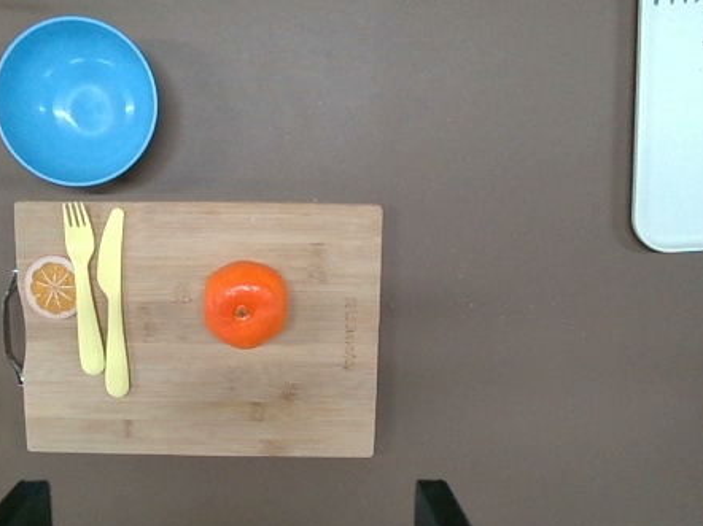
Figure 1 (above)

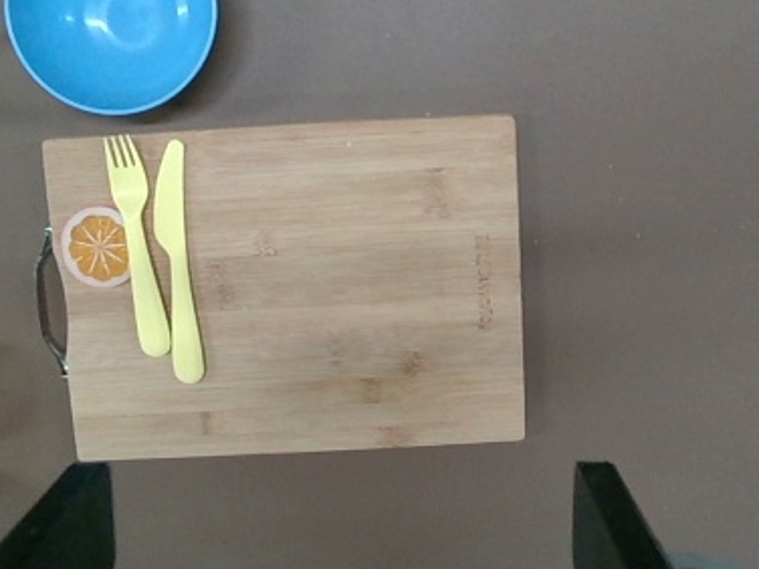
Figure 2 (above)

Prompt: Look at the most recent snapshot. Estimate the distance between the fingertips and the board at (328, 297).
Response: 39.2 cm

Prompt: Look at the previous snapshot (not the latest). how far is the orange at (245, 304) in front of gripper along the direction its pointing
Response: 33.8 cm

